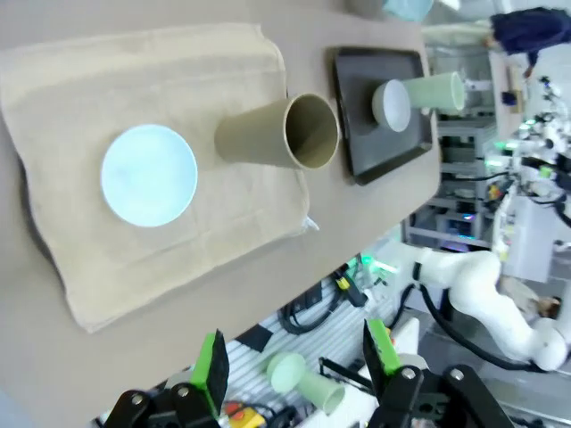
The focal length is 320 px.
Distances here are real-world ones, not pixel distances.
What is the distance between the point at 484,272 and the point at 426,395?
83.8cm

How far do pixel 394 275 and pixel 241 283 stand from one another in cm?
61.6

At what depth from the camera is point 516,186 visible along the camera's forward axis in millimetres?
2030

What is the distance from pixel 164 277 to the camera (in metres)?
0.406

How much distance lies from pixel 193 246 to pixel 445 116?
2.927 metres

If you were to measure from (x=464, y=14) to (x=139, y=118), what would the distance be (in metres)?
4.124

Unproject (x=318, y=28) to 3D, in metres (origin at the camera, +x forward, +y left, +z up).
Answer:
(0.538, -0.064, 0.365)

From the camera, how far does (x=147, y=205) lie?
35.4 centimetres

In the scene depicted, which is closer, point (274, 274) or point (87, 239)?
point (87, 239)

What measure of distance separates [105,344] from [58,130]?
0.284 metres

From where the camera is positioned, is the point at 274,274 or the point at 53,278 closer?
the point at 53,278

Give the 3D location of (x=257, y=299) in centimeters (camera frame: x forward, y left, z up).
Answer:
(54.1, 4.6, -13.6)

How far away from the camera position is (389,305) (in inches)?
46.00

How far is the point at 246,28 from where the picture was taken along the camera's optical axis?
443 mm

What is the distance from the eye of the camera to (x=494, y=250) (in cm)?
199.8

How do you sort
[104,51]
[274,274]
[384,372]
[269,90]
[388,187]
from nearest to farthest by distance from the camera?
[384,372] → [104,51] → [269,90] → [274,274] → [388,187]

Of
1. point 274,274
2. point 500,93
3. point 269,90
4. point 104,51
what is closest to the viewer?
point 104,51

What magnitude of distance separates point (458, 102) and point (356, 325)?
2.497 ft

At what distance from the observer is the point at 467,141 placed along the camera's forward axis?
7.529ft

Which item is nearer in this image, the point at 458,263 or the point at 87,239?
the point at 87,239

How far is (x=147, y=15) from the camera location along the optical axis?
343mm

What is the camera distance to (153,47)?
0.358 meters

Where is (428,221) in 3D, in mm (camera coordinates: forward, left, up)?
(3034, -1450, -17)
